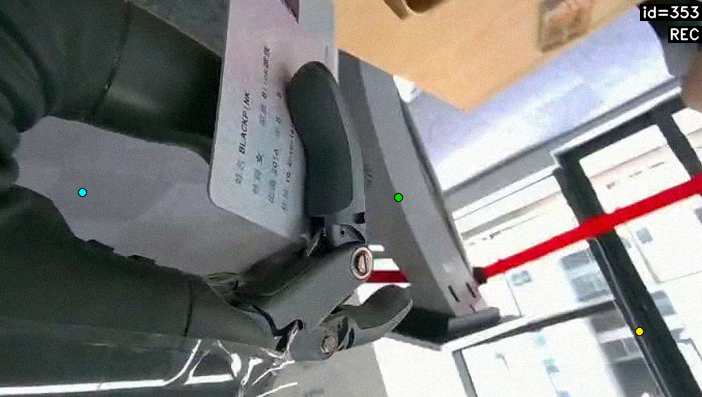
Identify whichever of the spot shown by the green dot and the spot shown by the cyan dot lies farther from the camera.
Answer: the spot shown by the cyan dot
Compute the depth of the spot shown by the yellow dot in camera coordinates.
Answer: 3.16 m
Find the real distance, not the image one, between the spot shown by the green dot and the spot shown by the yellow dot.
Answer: 2.75 m
